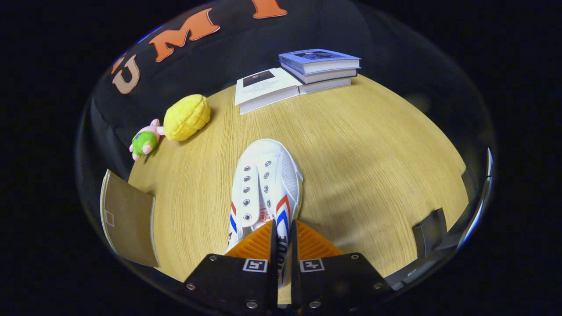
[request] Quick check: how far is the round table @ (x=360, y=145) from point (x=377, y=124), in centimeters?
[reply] about 7.7 centimeters
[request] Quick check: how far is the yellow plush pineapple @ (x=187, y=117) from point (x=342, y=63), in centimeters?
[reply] about 41.6 centimeters
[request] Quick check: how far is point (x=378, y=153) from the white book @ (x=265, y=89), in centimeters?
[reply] about 31.0 centimeters
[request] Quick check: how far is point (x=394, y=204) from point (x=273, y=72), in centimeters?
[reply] about 54.8 centimeters
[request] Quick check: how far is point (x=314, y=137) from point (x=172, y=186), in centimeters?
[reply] about 34.4 centimeters
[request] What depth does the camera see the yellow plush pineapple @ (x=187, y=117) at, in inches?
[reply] about 11.4 inches
